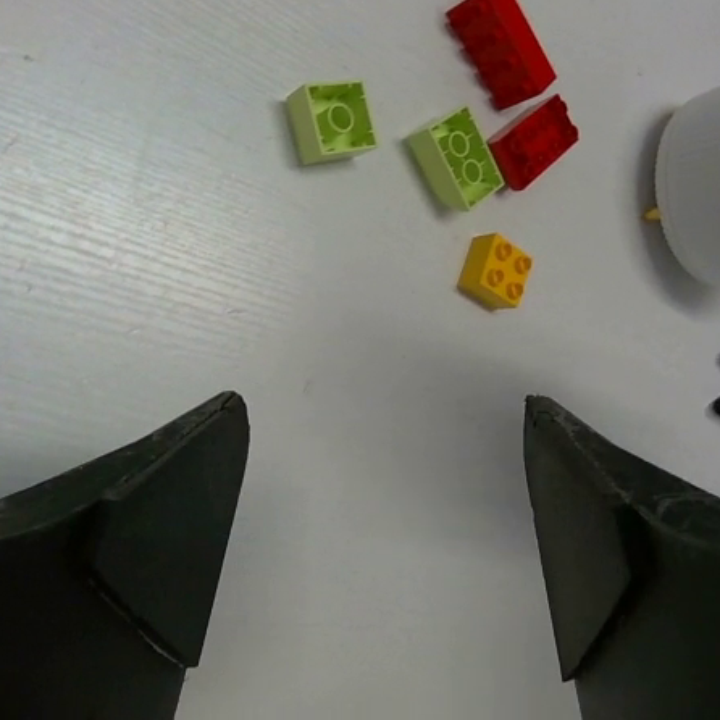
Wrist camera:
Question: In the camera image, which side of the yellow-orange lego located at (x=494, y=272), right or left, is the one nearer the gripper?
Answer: Left

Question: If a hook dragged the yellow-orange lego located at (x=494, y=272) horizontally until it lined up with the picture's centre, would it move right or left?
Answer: Left

